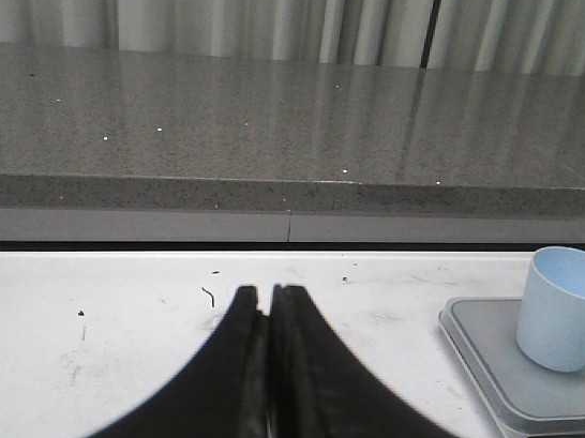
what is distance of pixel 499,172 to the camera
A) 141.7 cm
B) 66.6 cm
B
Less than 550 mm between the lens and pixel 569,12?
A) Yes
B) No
B
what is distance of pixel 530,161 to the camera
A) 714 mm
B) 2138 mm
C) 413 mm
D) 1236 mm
A
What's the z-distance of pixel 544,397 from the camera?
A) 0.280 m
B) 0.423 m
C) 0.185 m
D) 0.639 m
B
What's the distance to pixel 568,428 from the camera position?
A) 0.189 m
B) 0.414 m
B
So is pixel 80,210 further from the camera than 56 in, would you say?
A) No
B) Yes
A
